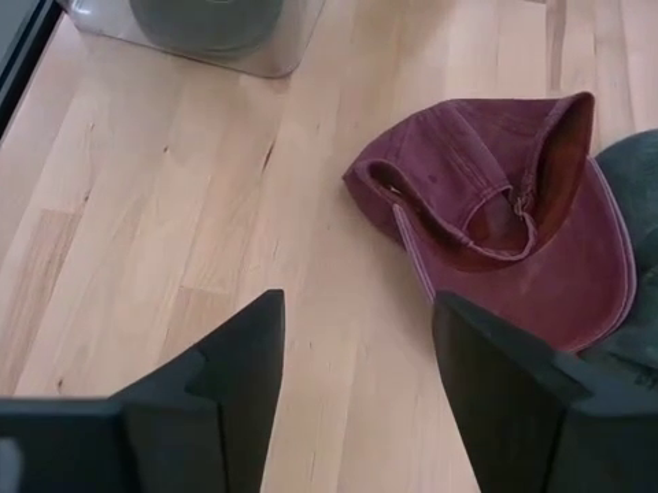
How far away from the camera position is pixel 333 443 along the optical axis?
1.023ft

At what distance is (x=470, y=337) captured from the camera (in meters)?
0.09

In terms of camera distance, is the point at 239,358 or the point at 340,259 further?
the point at 340,259

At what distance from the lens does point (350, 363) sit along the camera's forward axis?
13.00 inches

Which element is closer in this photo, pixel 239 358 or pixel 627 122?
pixel 239 358

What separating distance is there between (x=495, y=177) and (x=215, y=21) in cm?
26.6

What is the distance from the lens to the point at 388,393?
325mm

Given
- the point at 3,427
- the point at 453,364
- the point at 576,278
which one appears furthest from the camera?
the point at 576,278

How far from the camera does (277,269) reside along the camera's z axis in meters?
0.35

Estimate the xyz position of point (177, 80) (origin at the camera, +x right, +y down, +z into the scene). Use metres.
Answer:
(-0.140, -0.153, 0.402)

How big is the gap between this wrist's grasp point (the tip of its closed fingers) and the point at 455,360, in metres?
0.03

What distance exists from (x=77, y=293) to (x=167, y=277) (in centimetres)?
6.9

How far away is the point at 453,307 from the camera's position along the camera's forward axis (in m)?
0.10

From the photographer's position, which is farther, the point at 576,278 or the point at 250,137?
the point at 250,137

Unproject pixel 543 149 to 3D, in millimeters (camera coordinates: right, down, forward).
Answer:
(170, -77, 357)

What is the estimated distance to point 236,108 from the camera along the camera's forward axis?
39.5 cm

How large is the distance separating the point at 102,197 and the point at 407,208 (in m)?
0.25

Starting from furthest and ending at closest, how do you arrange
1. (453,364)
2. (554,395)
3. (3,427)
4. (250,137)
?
(250,137) → (453,364) → (554,395) → (3,427)

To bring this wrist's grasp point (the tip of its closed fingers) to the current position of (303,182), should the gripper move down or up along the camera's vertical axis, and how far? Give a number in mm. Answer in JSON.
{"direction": "up", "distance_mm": 72}

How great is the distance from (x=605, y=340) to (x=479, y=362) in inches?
11.53

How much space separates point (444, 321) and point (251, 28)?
40.2 centimetres

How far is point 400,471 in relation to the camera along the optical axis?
30.9 cm

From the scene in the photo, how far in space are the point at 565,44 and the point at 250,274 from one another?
38.1 centimetres

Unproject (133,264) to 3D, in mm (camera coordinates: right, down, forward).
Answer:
(-154, 14, 343)

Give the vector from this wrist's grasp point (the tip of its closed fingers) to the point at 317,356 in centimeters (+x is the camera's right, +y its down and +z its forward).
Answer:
(-1.6, 6.4, 22.1)

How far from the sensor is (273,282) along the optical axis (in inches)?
13.61

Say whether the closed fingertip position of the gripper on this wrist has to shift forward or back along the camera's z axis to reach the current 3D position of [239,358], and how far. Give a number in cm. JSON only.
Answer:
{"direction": "back", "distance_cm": 3.8}
